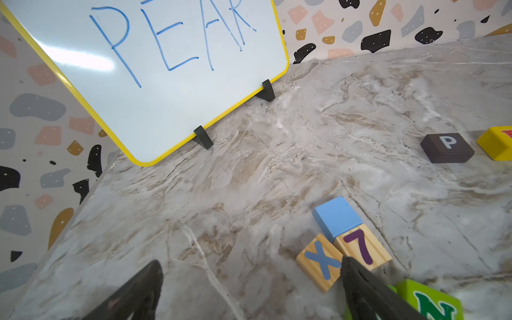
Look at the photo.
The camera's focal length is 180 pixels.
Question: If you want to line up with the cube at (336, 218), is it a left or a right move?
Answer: Right

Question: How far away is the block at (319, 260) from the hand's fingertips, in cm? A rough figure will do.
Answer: 7 cm

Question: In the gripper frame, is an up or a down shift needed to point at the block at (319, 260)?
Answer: Down

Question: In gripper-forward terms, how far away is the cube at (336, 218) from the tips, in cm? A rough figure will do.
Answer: 6 cm

